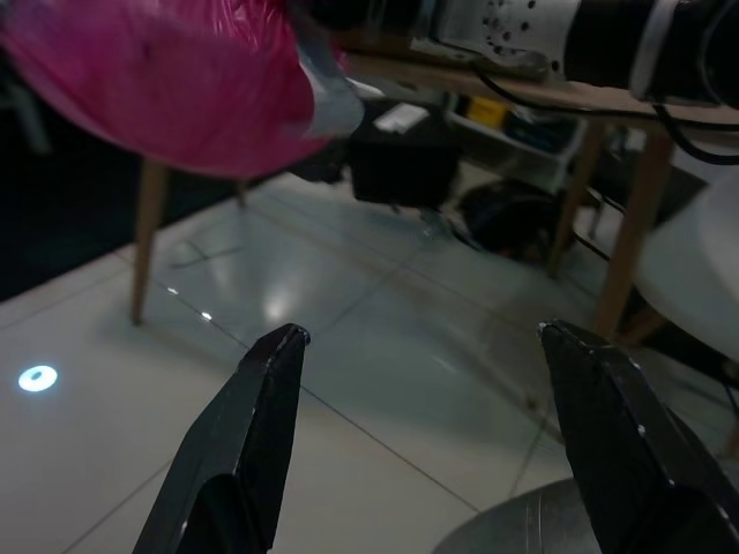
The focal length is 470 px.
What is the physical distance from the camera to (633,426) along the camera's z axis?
0.240ft

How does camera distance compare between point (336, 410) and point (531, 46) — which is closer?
point (531, 46)

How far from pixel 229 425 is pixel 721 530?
0.071 meters

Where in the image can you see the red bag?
(162, 82)

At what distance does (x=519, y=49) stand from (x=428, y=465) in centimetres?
76.5

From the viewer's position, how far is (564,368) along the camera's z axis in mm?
100

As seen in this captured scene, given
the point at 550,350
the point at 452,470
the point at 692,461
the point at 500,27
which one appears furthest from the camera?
the point at 452,470

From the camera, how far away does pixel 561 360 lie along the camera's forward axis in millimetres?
102

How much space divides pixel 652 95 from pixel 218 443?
331mm

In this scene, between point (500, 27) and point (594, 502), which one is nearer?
point (594, 502)

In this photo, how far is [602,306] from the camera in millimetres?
849

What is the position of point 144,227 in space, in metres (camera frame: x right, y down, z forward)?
(-0.421, -0.089, 0.860)

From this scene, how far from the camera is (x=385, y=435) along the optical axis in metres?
0.917

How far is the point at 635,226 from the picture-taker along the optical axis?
78.2 centimetres

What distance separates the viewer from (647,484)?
0.069 metres

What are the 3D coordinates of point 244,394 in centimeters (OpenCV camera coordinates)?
(-2.2, 2.0, 8.0)

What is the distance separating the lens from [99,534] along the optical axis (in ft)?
2.471

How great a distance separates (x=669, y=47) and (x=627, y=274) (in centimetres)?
61.3
